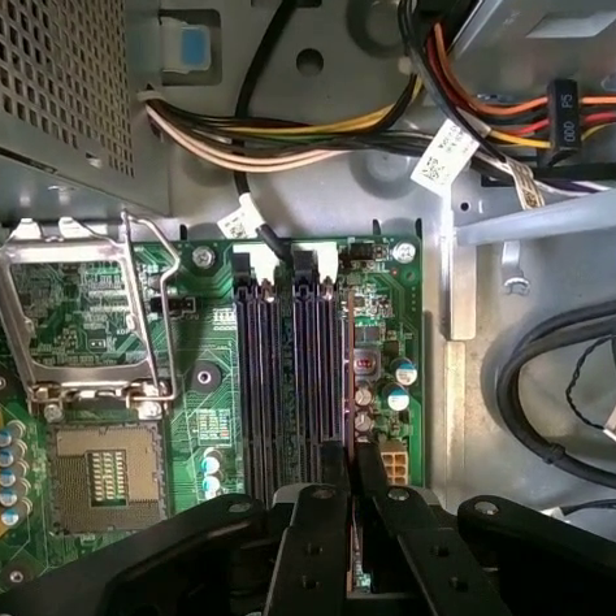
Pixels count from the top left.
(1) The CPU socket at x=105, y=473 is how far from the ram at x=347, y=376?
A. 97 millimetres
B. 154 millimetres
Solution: A
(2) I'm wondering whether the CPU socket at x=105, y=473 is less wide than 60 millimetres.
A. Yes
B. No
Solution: A
